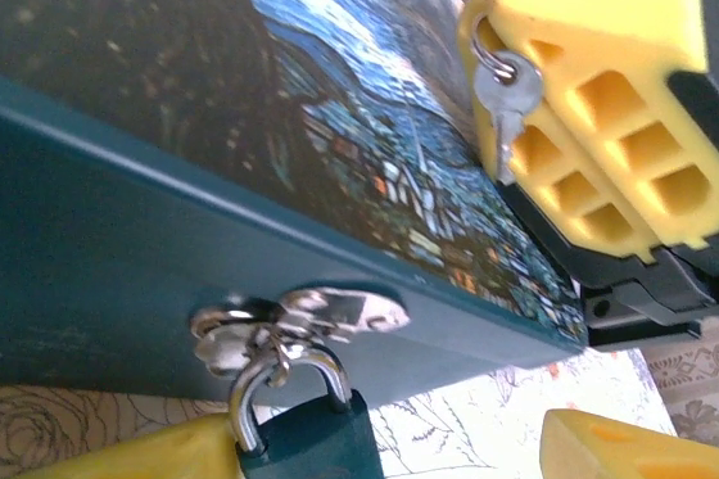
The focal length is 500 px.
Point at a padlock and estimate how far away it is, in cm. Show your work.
Pixel: (310, 461)
Endpoints: (241, 462), (369, 417)
Size in pixels = √((369 - 241)² + (462 - 417)²) = 136 px
Physical size ≈ 2.3 cm
Depth = focal length · physical size / size in pixels = 500 · 2.3 / 136 = 8.5 cm
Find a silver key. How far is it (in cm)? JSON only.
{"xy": [510, 100], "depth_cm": 9.9}
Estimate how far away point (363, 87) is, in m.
0.083
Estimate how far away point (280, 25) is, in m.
0.070
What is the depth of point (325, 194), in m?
0.062
